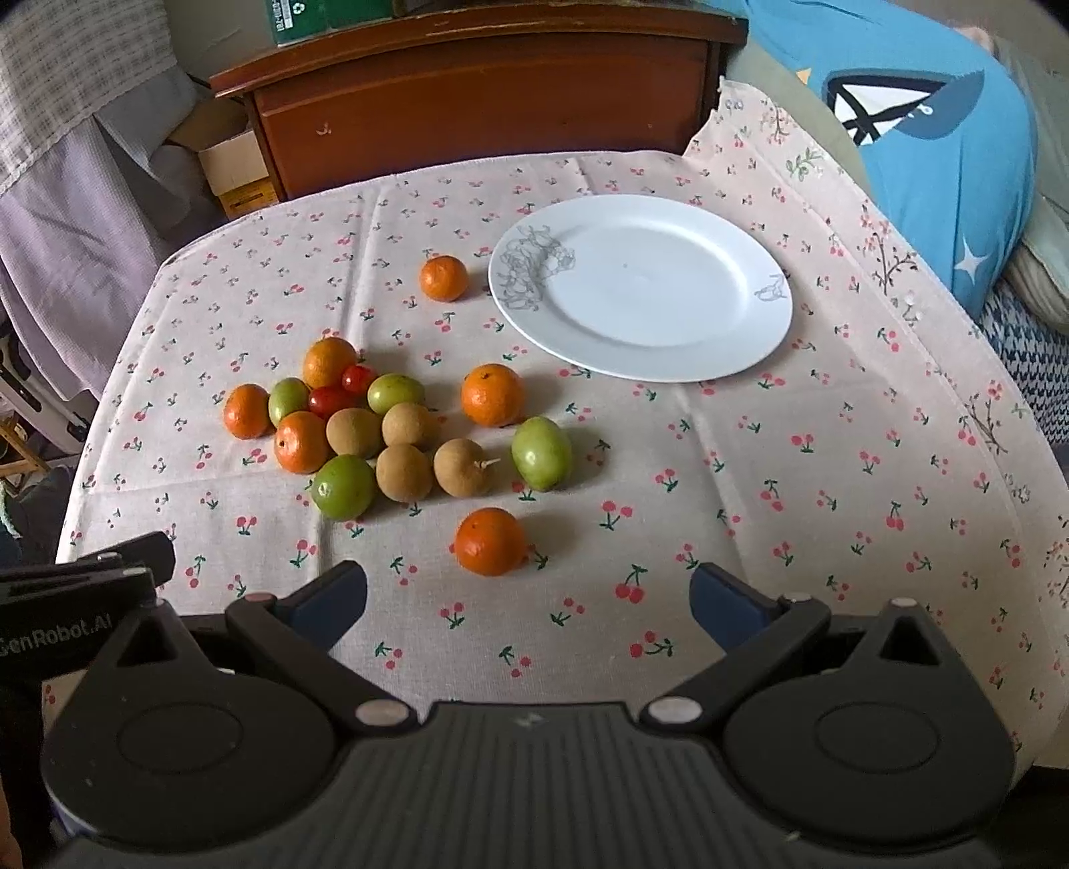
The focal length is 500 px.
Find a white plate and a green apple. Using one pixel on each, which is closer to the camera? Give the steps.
White plate: pixel (636, 288), depth ≈ 30.9 cm
Green apple: pixel (540, 444), depth ≈ 22.2 cm
Depths: 22.2 < 30.9
Answer: green apple
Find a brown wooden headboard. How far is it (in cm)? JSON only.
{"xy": [488, 79], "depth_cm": 35.1}
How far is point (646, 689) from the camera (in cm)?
17.9
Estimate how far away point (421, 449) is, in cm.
24.1
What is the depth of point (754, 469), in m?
0.23
